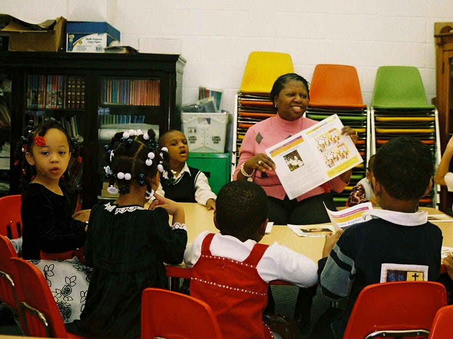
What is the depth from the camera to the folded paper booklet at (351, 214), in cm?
210.0
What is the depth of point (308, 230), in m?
2.273
